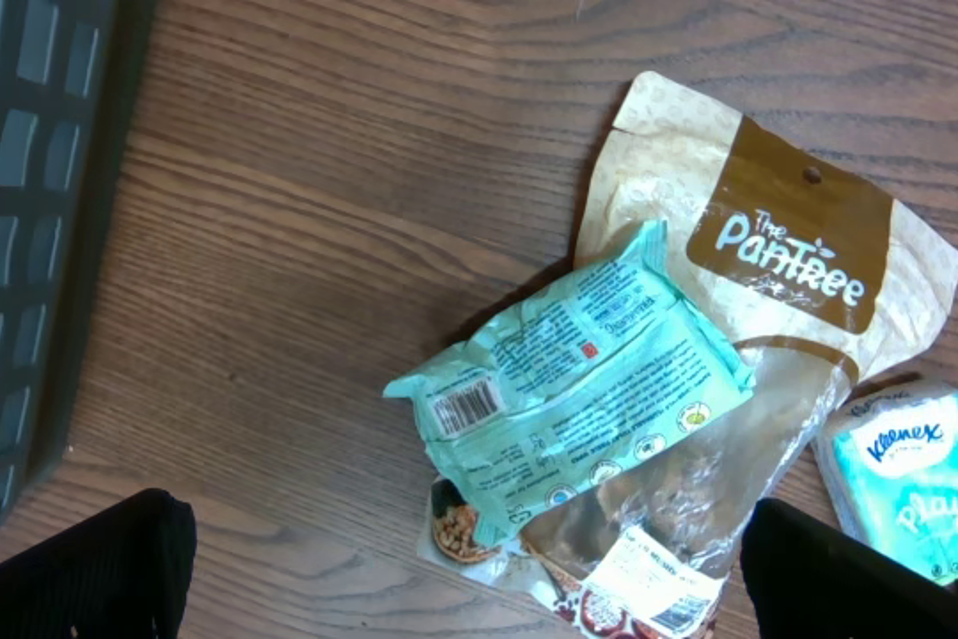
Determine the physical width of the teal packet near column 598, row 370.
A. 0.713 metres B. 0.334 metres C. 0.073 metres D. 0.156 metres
C
